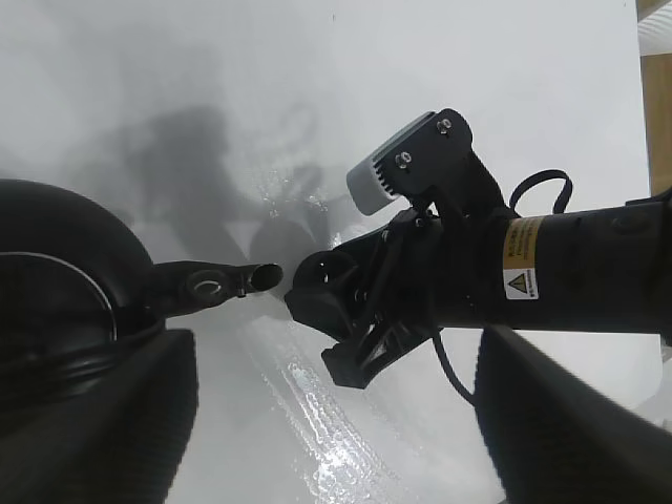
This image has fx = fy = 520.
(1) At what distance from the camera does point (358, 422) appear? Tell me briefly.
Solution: The depth is 40.6 cm.
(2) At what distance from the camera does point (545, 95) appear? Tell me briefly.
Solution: The depth is 54.5 cm.
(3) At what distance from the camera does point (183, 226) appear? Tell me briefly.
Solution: The depth is 33.1 cm.
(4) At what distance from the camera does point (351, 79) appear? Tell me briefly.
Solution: The depth is 40.6 cm.
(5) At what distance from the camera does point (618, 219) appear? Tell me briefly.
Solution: The depth is 21.4 cm.
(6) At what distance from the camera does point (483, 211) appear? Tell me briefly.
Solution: The depth is 25.6 cm.
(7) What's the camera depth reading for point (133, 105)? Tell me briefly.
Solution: Point (133, 105) sits about 31.5 cm away.
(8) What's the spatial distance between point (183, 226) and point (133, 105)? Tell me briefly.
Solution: It comes to 7.9 cm.
